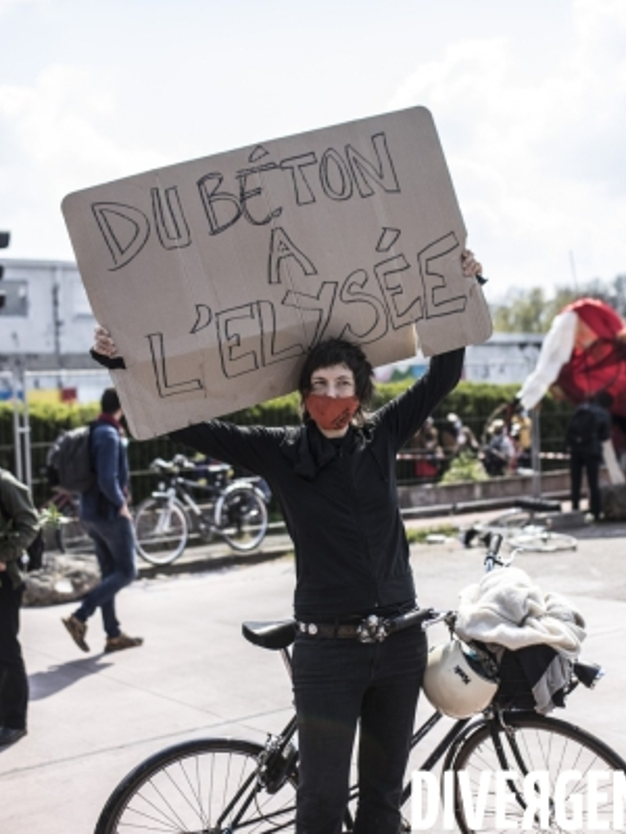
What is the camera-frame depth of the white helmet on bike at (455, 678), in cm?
334.2
